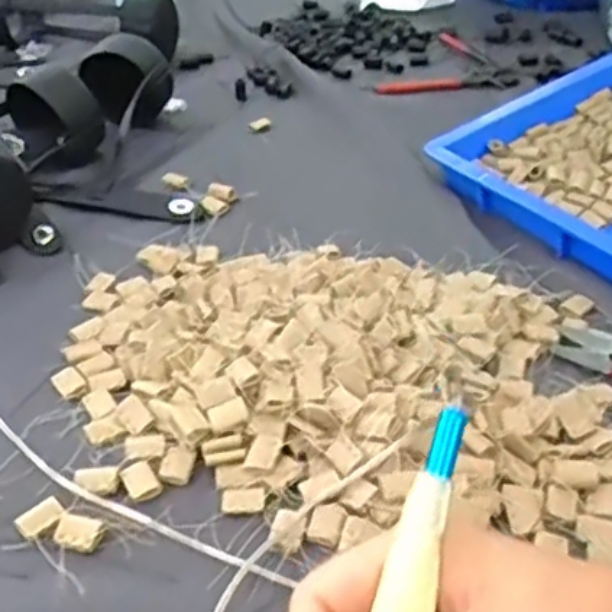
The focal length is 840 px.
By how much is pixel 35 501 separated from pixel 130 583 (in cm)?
7.0

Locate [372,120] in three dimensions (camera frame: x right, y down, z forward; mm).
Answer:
(59, -164, 737)

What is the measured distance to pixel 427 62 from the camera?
0.857m

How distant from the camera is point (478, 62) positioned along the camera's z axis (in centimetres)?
85.0

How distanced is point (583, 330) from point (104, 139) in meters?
0.415

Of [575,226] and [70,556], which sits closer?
[70,556]

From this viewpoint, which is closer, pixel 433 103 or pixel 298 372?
pixel 298 372

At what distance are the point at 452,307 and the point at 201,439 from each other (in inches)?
6.58

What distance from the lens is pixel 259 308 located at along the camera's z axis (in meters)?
0.484

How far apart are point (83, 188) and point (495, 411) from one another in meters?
0.372

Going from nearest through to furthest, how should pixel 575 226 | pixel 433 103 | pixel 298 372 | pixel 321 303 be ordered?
1. pixel 298 372
2. pixel 321 303
3. pixel 575 226
4. pixel 433 103

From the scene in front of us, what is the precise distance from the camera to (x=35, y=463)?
1.374ft

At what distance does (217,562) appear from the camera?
0.375 m

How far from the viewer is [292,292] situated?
1.657 feet

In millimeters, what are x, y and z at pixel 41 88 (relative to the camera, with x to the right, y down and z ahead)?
(-200, -164, 635)

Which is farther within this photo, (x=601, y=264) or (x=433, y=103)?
(x=433, y=103)

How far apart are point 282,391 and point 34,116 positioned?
1.176 feet

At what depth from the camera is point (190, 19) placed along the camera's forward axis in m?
0.940

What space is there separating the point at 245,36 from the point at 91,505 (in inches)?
24.88

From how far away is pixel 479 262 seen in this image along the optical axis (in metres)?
0.545

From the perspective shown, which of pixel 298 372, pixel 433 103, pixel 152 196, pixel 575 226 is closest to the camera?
pixel 298 372

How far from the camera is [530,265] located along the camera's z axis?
1.783 ft

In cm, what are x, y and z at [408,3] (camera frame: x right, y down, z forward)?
(12.2, -36.0, 98.7)
